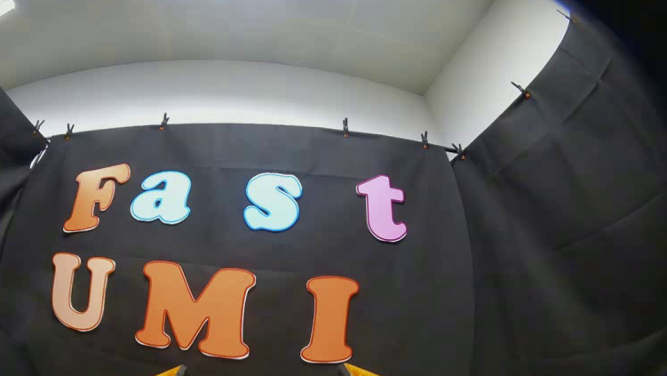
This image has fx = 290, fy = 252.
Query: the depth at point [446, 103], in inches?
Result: 89.3 in.
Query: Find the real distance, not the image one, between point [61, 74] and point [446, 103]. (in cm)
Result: 367.9 cm.
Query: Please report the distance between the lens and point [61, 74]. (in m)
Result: 1.809 m.
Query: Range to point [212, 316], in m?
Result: 0.668 m.
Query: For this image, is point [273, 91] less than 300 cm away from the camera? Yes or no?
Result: Yes.
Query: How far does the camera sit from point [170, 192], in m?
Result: 0.903 m.
